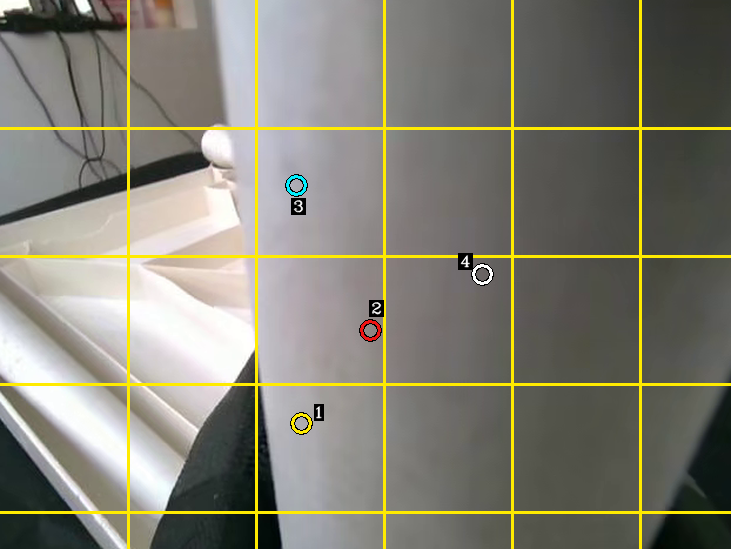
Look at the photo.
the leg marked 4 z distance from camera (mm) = 50
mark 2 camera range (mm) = 53
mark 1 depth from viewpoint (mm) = 62
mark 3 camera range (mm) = 52
